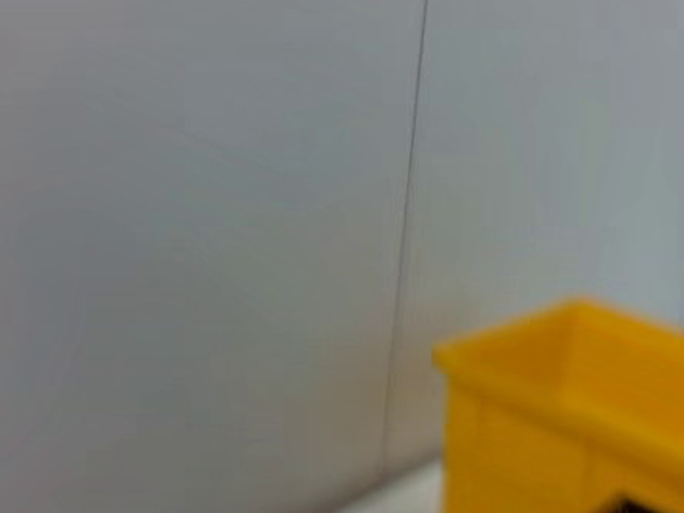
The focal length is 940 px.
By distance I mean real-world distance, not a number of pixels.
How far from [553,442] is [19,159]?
28.1 cm

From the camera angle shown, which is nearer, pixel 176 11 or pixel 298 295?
pixel 176 11

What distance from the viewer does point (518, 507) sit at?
49.1cm

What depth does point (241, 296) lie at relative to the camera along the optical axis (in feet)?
1.511

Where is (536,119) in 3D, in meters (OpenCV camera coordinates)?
(0.122, -0.086, 0.608)

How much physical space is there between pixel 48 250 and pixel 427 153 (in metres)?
0.239

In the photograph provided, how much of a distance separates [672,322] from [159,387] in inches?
22.09

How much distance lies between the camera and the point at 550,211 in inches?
25.61

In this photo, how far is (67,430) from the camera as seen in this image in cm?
40.6

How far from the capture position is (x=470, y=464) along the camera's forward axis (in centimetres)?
50.6

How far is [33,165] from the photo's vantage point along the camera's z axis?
1.186 feet

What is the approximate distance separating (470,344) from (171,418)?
0.168m

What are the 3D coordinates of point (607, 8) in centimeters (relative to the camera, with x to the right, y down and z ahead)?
(17.0, -15.9, 63.4)

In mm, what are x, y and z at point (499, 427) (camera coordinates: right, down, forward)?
(80, 88, 484)

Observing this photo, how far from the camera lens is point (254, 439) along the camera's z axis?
0.496 m

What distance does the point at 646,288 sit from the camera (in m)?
0.794

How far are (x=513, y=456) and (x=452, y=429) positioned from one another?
0.039 meters

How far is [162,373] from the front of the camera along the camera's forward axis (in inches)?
17.18

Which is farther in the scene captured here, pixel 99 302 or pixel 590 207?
pixel 590 207

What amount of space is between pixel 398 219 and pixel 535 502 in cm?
16.9

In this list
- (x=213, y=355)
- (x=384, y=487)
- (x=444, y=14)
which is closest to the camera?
(x=213, y=355)

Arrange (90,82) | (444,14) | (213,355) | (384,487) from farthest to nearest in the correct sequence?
(384,487), (444,14), (213,355), (90,82)

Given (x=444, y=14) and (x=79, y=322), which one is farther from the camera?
(x=444, y=14)
